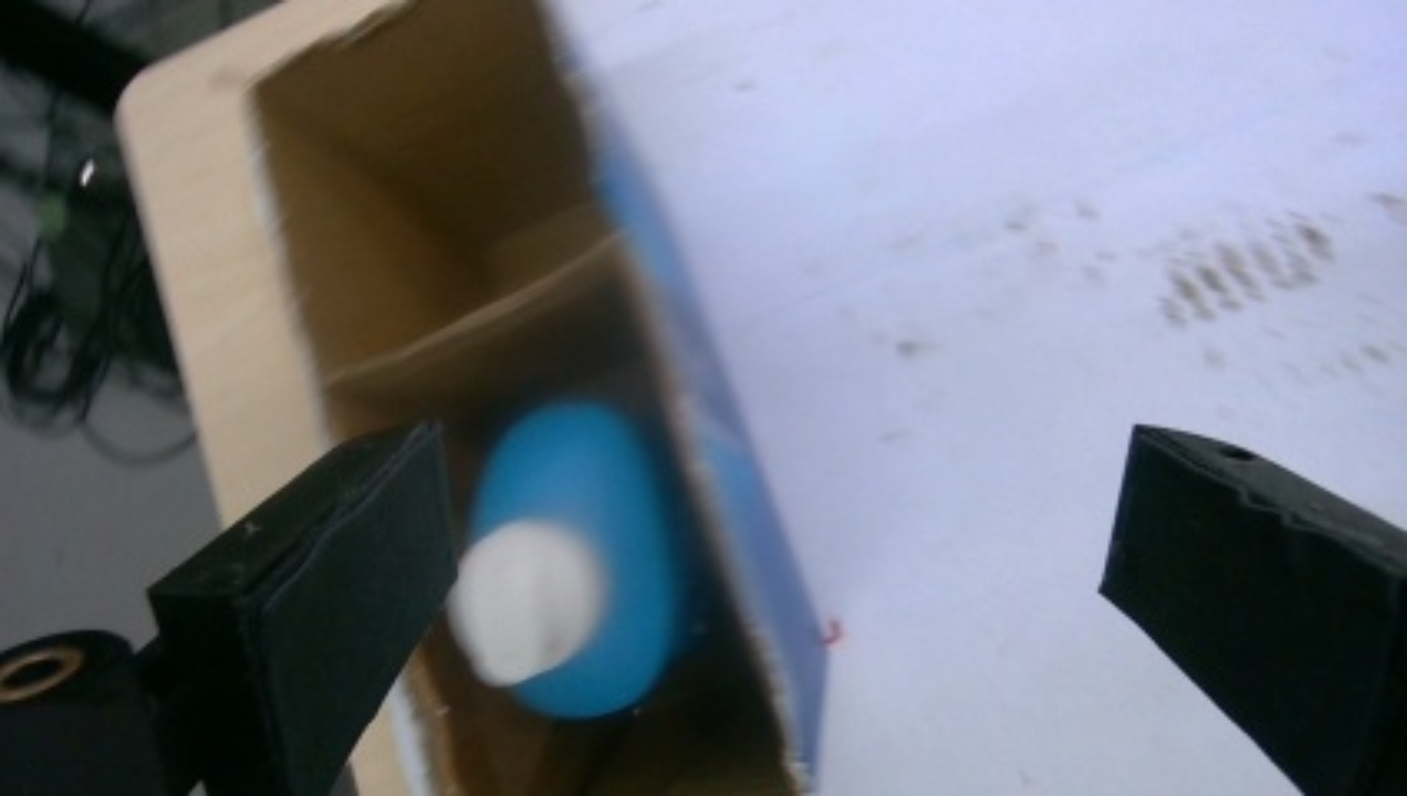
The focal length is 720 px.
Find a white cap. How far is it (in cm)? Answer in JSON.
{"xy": [529, 588], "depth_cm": 15.8}
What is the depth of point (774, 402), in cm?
34.4
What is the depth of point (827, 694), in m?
0.329
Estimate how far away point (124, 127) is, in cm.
43.4
